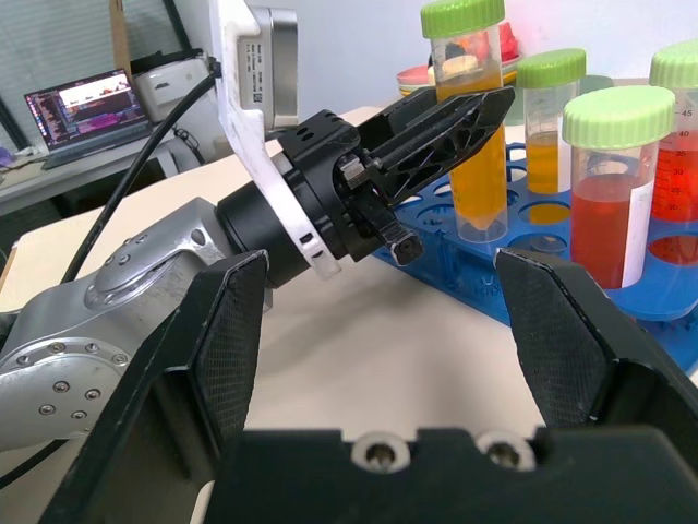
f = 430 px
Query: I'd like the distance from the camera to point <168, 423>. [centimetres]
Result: approx. 6.3 centimetres
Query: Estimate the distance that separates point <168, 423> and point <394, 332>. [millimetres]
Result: approx. 208 millimetres
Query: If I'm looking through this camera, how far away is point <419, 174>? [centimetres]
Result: approx. 18.6 centimetres
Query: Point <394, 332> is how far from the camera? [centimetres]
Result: approx. 26.2 centimetres
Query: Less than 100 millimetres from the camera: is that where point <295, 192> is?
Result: no
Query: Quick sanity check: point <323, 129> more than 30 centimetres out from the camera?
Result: no
